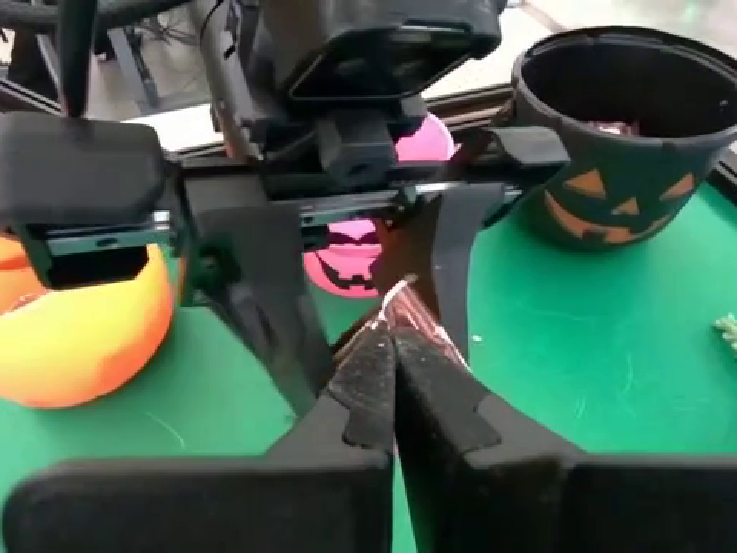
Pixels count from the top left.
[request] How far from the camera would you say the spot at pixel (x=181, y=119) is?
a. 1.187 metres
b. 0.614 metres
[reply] b.
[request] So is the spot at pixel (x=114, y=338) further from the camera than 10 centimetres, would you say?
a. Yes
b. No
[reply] a.
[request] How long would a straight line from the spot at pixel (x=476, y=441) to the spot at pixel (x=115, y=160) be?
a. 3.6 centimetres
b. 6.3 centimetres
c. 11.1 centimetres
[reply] c.
